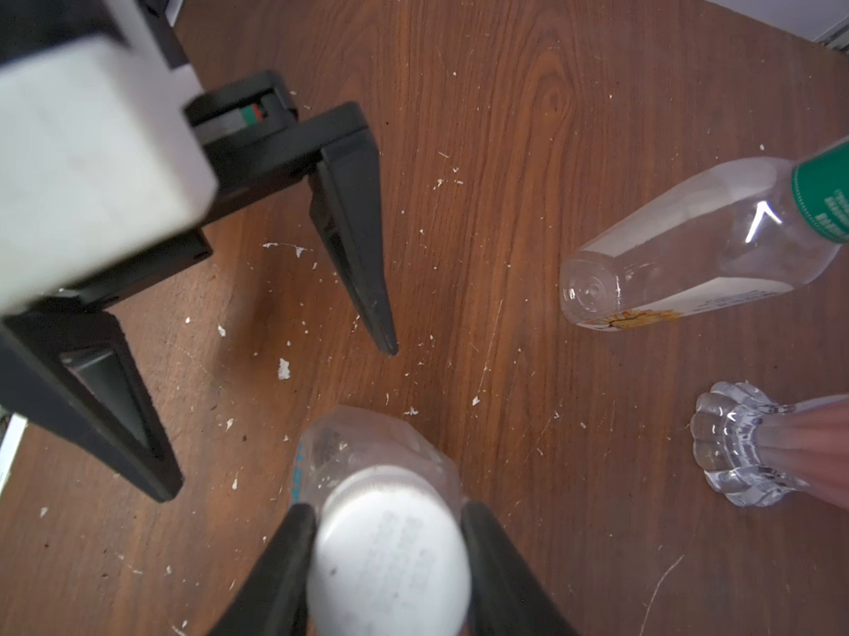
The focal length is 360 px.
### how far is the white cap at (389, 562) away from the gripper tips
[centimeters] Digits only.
1.2

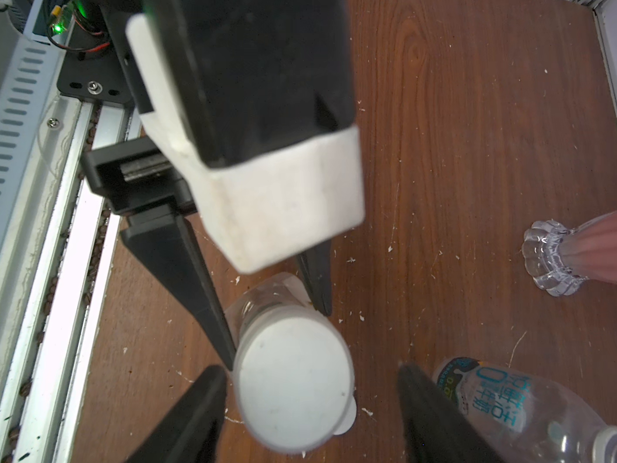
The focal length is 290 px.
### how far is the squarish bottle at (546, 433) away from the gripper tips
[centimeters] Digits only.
22.1

